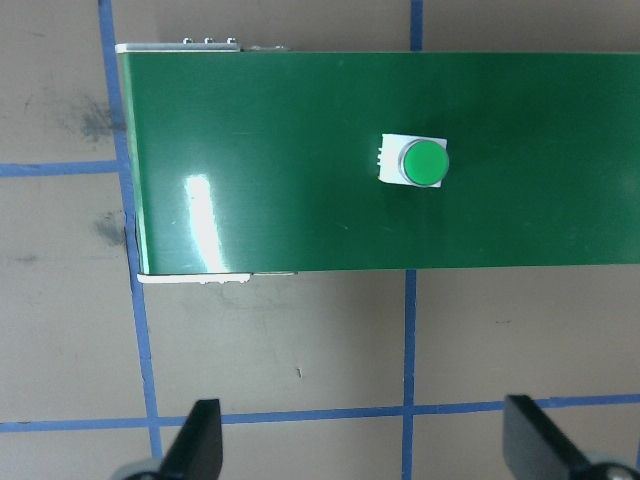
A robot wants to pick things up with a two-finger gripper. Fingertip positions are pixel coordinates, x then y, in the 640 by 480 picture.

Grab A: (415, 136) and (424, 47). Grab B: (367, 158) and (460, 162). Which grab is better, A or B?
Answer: B

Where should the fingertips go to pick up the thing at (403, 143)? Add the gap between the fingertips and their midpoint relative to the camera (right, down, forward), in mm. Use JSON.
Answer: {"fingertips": [[401, 199], [420, 120]], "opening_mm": 55, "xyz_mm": [59, -53, 319]}

